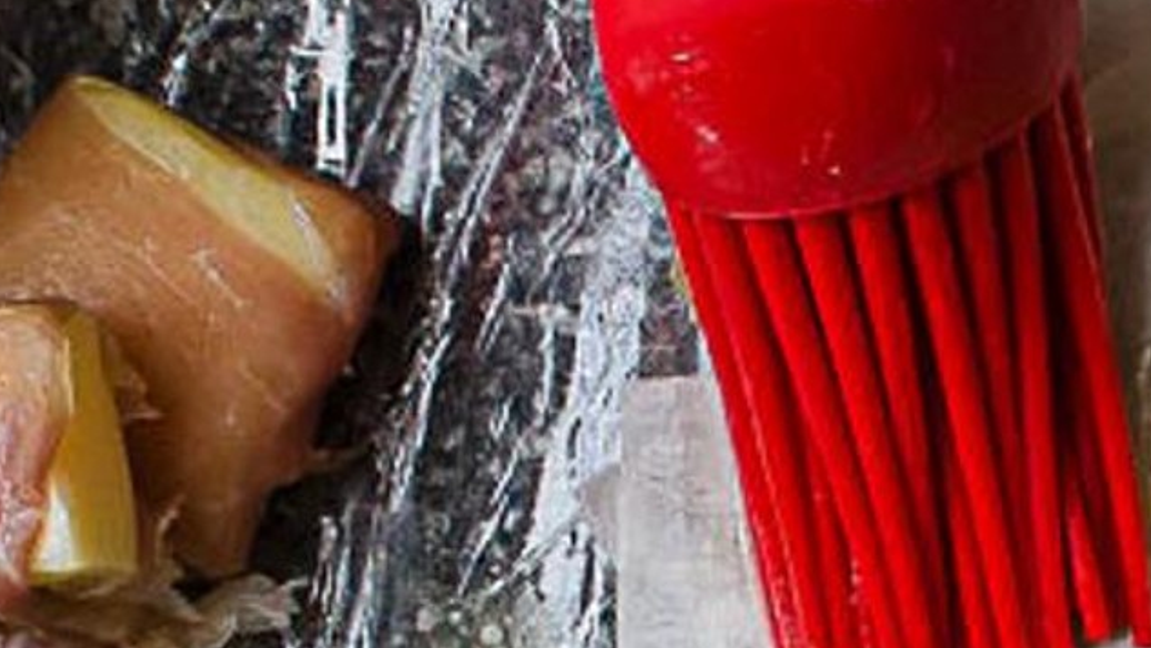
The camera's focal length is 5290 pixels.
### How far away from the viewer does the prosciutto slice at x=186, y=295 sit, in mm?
397

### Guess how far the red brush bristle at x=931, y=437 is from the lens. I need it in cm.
39.2

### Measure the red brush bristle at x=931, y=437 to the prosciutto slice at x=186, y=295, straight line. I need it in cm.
5.7

